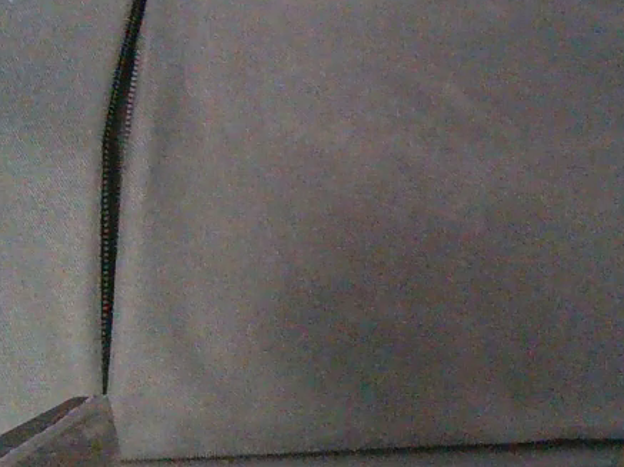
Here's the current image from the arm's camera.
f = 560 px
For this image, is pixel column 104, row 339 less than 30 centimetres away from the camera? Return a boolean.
true

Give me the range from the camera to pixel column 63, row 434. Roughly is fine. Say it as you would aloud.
eight centimetres

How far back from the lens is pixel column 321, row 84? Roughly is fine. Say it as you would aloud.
seventeen centimetres

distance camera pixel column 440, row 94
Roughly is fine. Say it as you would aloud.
sixteen centimetres

